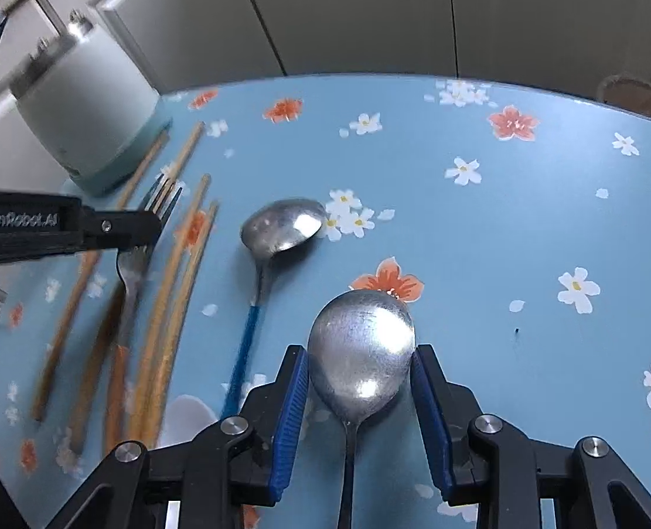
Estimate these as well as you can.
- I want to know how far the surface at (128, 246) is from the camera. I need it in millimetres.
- About 169 millimetres from the camera.
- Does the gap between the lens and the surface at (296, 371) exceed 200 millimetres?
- no
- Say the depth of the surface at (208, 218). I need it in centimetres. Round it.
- The surface at (208, 218) sits about 19 centimetres away.
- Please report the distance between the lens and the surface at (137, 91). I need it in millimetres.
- Looks like 216 millimetres.
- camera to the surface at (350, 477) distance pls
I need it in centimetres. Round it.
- 10 centimetres or so.
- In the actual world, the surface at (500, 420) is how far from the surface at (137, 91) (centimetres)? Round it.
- It comes to 28 centimetres.
